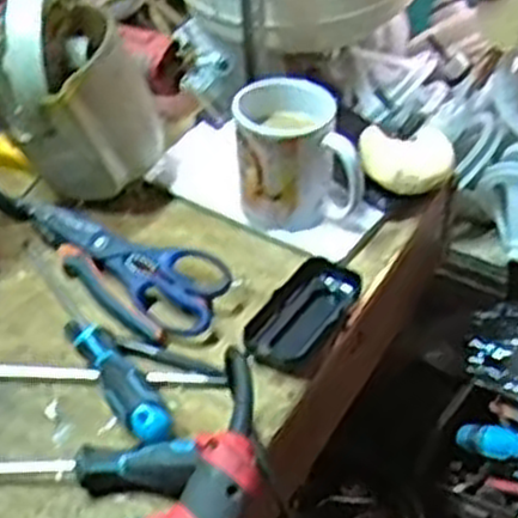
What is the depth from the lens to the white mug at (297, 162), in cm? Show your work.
Edges: (295, 77), (295, 230)
True span across the view ≈ 12.8 cm
Apparent span = 230 - 77 = 153 px
Focal length ≈ 940 px
Distance = focal length × true span / apparent span = 940 × 12.8 / 153 = 78.6 cm
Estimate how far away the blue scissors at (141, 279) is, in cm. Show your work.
Edges: (29, 215), (232, 283)
True span across the view ≈ 17.2 cm
Apparent span = √((232 - 29)² + (283 - 215)²) = 214 px
Distance = focal length × true span / apparent span = 940 × 17.2 / 214 = 75.6 cm
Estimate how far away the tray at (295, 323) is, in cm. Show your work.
Edges: (342, 266), (264, 365)
True span across the view ≈ 9.7 cm
Apparent span = √((342 - 264)² + (365 - 266)²) = 126 px
Distance = focal length × true span / apparent span = 940 × 9.7 / 126 = 72.4 cm
